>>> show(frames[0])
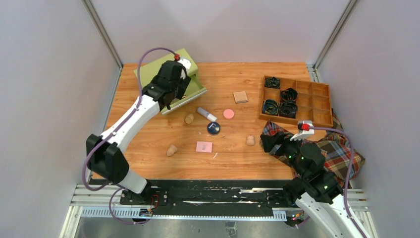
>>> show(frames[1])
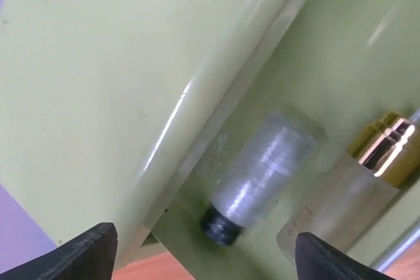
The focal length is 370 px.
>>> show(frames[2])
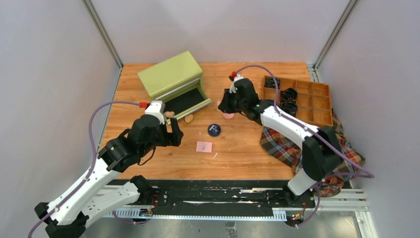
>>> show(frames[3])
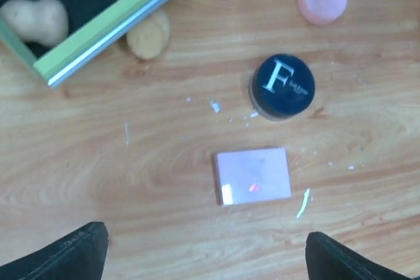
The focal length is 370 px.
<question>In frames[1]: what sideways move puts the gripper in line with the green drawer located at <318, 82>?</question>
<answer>Right 6.9 cm.</answer>
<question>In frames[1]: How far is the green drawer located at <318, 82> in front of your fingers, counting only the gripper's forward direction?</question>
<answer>Approx. 12.4 cm.</answer>
